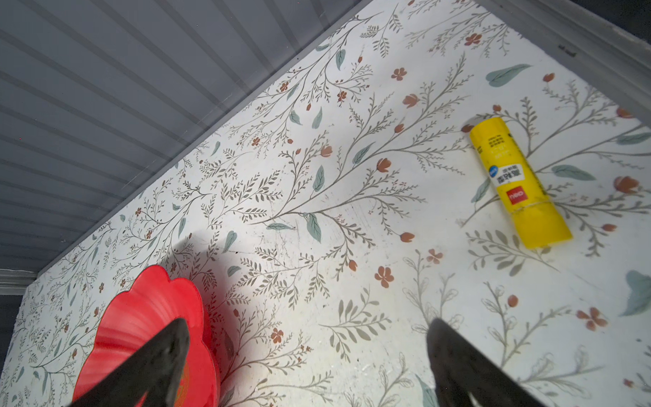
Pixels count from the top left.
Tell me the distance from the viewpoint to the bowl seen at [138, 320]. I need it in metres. ~0.322 metres.
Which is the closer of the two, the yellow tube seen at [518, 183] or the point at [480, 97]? The yellow tube seen at [518, 183].
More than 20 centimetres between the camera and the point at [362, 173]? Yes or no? Yes.
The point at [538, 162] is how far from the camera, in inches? ~7.9 inches.
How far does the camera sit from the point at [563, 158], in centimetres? ~19.4 centimetres.
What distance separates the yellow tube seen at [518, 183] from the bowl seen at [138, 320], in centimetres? ~45.6 centimetres.
